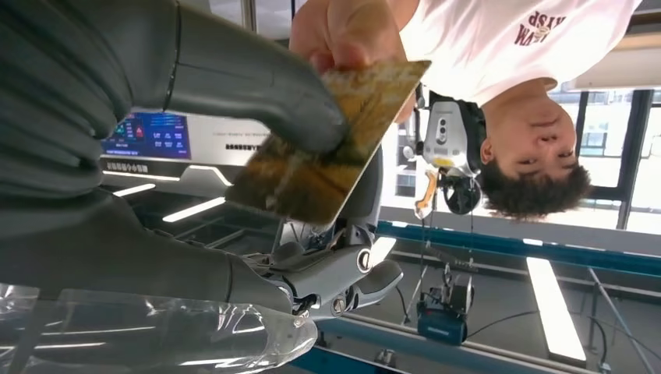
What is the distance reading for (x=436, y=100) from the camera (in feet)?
6.50

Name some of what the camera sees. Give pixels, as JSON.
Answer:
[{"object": "gold-brown card", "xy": [334, 178]}]

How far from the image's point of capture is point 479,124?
6.073ft
